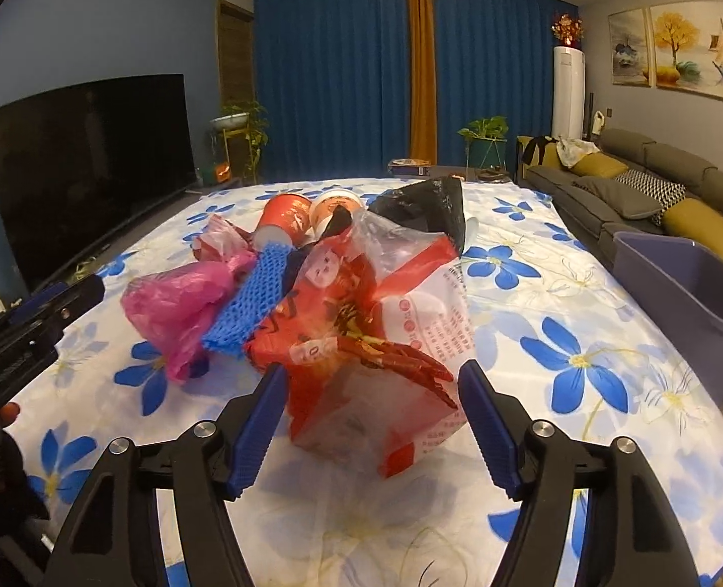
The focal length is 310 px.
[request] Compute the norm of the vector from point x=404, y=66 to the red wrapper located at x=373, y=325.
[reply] 340.0 cm.
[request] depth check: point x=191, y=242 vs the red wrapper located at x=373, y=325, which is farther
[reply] Point x=191, y=242.
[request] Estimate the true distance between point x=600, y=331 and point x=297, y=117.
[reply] 351.3 cm.
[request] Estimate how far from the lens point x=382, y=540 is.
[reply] 11.9 cm.
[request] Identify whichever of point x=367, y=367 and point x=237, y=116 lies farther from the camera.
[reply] Point x=237, y=116.
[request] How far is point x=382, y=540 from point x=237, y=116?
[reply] 255.6 cm.
